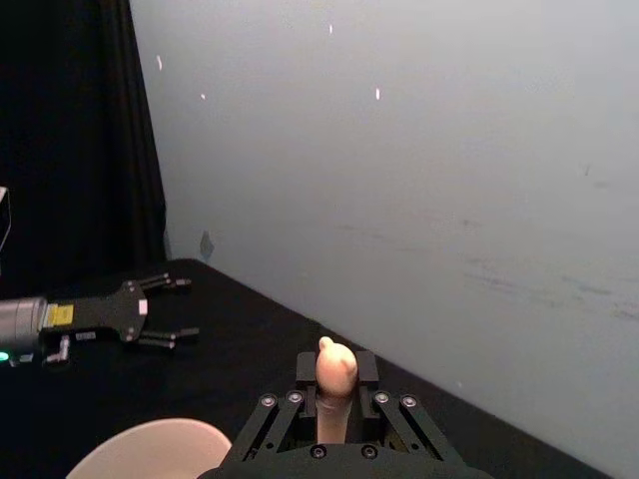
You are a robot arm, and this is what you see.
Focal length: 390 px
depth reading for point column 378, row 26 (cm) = 45.8
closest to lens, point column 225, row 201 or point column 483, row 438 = point column 483, row 438
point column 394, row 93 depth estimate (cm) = 46.3
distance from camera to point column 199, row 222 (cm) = 90.4
